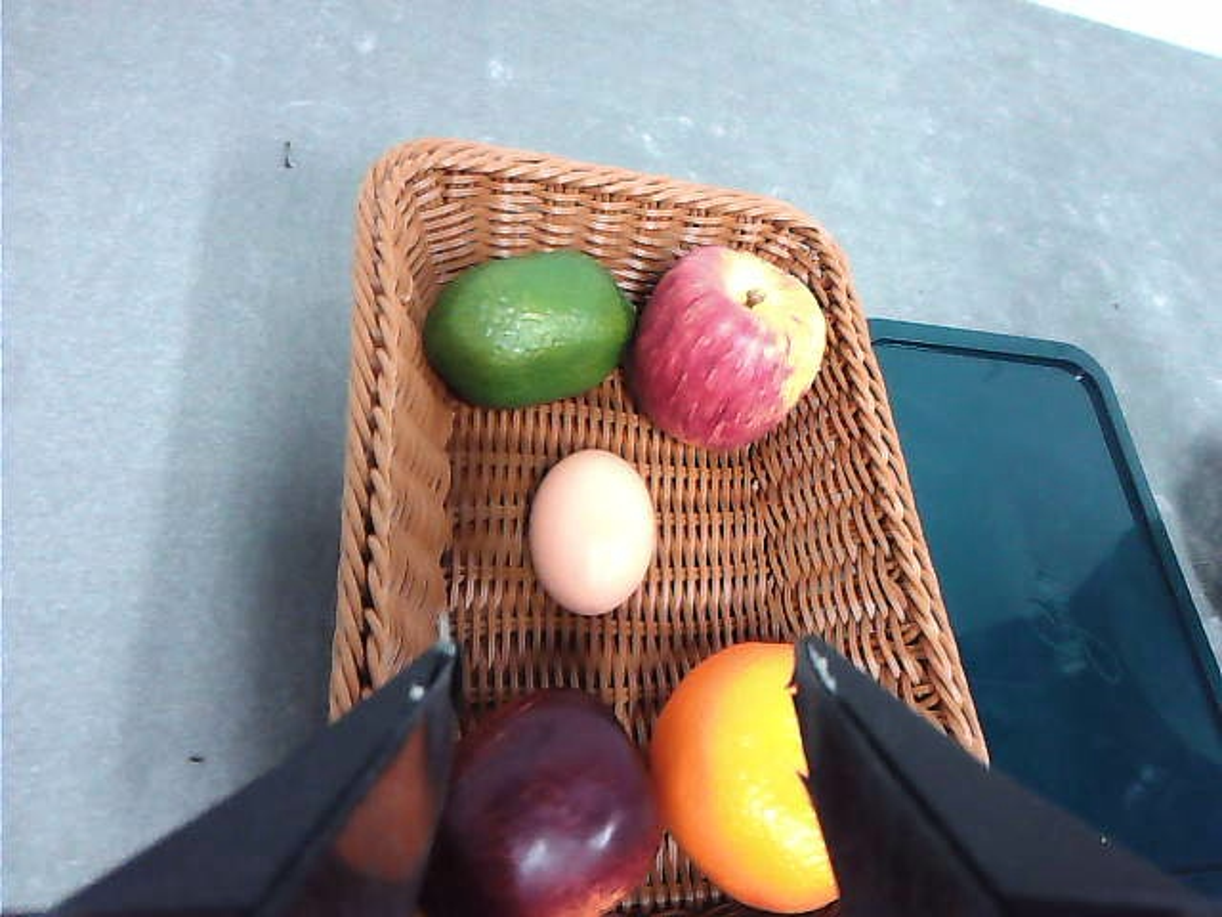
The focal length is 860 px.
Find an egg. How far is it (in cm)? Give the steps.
Location: (592, 511)
Opposite edges: (592, 449), (592, 614)
Span in the image = 614 - 449 = 165 px
True span ≈ 5.8 cm
Distance from the camera = focal length · true span / span in the image = 860 · 5.8 / 165 = 30.2 cm
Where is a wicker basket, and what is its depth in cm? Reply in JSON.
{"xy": [791, 539], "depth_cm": 34.5}
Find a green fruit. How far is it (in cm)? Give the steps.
Location: (527, 329)
Opposite edges: (424, 347), (632, 312)
Span in the image = √((632 - 424)² + (347 - 312)²) = 211 px
True span ≈ 7.8 cm
Distance from the camera = focal length · true span / span in the image = 860 · 7.8 / 211 = 31.8 cm
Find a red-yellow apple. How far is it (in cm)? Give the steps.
Location: (732, 335)
Opposite edges: (680, 436), (770, 266)
Span in the image = √((770 - 680)² + (436 - 266)²) = 192 px
True span ≈ 7.4 cm
Distance from the camera = focal length · true span / span in the image = 860 · 7.4 / 192 = 33.1 cm
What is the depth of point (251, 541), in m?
0.30
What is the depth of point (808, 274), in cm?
37.1
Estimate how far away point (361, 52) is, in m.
0.43
